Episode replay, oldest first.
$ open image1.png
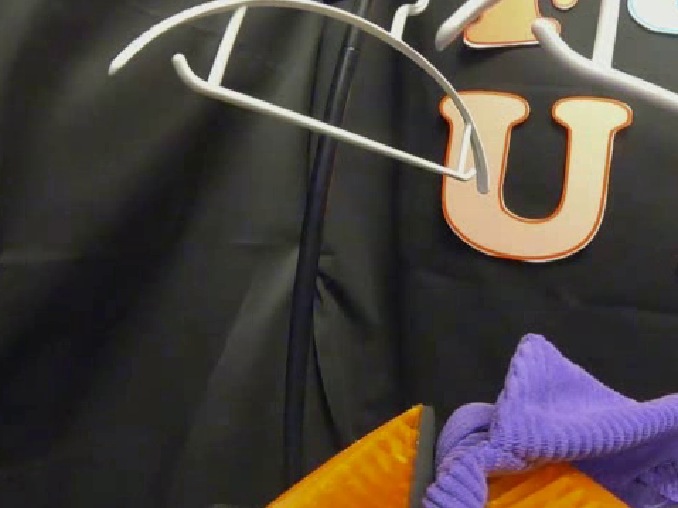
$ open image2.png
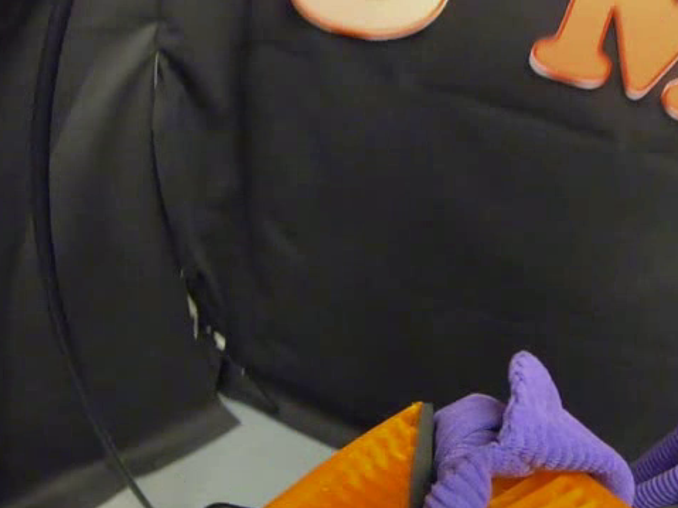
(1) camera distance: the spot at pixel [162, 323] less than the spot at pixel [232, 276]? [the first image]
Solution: Yes
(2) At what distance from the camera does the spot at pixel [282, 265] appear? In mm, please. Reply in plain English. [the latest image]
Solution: 902 millimeters or so.
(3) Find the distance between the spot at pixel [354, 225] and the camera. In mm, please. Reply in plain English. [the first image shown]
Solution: Somewhere near 917 millimeters.
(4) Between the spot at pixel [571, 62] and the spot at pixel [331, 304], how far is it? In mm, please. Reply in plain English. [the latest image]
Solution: Somewhere around 647 millimeters.
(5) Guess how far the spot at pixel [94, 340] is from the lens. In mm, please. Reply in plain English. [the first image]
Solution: About 554 millimeters from the camera.
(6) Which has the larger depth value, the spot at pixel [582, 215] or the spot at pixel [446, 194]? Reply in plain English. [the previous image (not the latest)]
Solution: The spot at pixel [446, 194].
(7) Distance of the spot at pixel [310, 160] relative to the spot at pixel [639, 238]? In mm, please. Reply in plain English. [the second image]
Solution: My estimate is 562 millimeters.
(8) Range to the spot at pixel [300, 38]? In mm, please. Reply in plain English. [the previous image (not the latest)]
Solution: It's roughly 845 millimeters from the lens.
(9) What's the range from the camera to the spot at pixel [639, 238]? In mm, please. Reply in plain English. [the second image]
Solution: The depth is 577 millimeters.
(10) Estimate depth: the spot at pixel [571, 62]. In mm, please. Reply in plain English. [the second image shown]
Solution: 505 millimeters or so.
